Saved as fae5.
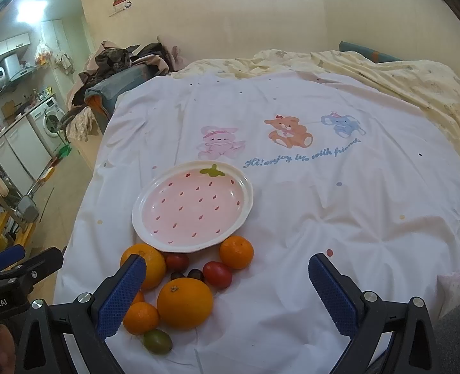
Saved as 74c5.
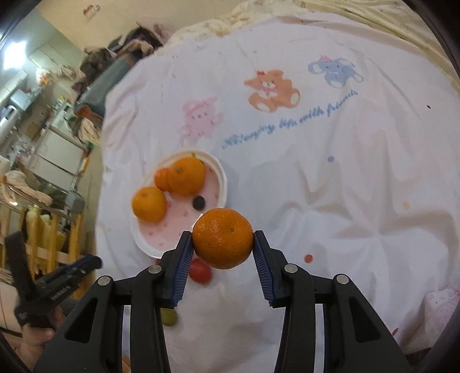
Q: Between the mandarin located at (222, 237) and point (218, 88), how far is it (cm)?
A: Roughly 38.6 centimetres.
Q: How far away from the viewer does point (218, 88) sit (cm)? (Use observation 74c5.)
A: Roughly 37.7 centimetres.
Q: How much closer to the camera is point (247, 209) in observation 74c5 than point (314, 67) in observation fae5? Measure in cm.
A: 63.1 centimetres.
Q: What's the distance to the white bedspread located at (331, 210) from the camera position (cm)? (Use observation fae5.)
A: Roughly 27.4 centimetres.
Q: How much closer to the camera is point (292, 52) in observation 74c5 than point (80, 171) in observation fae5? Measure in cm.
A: 113.2 centimetres.
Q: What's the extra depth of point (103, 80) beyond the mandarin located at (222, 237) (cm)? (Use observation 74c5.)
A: Roughly 36.3 centimetres.
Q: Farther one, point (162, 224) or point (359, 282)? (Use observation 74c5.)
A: Point (162, 224).
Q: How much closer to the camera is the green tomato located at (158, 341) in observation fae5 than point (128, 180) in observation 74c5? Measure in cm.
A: 21.2 centimetres.
